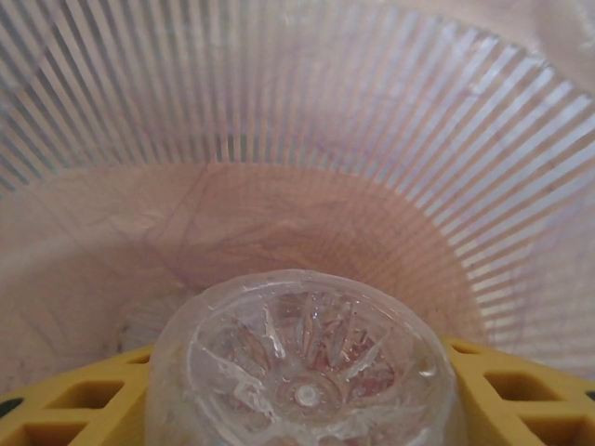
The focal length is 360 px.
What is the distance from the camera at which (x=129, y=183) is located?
169mm

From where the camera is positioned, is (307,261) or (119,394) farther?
(307,261)

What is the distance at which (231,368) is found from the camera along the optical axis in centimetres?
7.2

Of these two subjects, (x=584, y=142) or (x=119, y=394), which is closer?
(x=119, y=394)

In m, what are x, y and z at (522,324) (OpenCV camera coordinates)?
(0.083, 0.038, 0.131)

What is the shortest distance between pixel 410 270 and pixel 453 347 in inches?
4.80

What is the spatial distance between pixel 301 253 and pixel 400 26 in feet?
0.59

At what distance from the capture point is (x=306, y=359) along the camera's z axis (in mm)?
77

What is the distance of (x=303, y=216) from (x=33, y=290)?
0.484 feet

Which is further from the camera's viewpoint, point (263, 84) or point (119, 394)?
point (263, 84)

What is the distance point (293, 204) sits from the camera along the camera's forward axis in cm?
20.1

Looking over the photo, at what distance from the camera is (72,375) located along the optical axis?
73 mm

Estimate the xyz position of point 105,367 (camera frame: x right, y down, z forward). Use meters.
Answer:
(-0.040, 0.031, 0.076)

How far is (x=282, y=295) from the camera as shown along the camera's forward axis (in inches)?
3.34

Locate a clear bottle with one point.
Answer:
(302, 358)

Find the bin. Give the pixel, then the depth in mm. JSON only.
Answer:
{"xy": [279, 112], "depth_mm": 134}

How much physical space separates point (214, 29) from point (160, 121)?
4.8cm

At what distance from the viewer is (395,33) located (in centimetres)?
10.4

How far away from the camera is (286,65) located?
114 millimetres
